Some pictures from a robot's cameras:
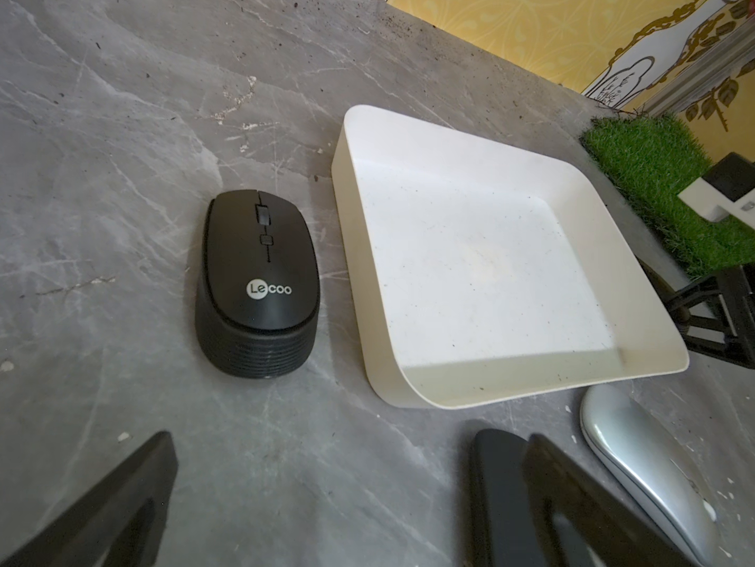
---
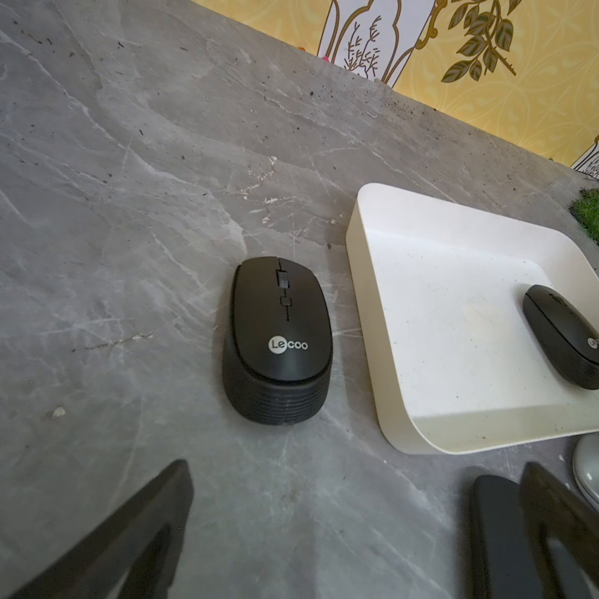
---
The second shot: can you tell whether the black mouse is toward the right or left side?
Right
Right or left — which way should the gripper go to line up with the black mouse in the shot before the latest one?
Left
